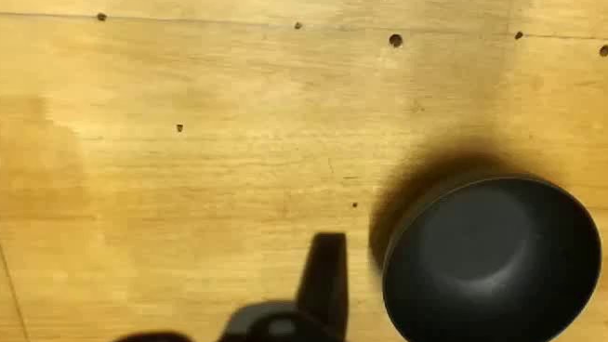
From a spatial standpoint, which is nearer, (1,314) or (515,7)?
(515,7)

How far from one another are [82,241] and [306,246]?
0.169m

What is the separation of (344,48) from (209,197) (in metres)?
0.153

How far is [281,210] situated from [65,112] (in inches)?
6.50

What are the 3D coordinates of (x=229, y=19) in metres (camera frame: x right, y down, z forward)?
(-0.048, -0.102, 0.486)

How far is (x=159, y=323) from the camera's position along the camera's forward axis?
58.3cm

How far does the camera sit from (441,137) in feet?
1.687

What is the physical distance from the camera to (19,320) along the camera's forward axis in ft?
1.907

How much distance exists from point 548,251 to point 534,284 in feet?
0.116

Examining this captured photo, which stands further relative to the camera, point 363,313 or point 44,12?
point 363,313

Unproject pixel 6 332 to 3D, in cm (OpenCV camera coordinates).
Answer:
(-23.6, 13.1, 58.5)

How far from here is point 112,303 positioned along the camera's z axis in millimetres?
574

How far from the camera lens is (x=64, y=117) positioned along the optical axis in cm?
51.7

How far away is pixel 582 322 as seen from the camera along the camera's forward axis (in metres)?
0.575

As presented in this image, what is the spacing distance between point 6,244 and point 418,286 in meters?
0.318

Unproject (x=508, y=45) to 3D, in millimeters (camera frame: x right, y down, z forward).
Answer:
(148, -92, 486)

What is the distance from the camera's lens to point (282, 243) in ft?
1.813

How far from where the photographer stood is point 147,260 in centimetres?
56.0

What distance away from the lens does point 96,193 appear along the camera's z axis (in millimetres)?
538

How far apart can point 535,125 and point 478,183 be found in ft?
0.204
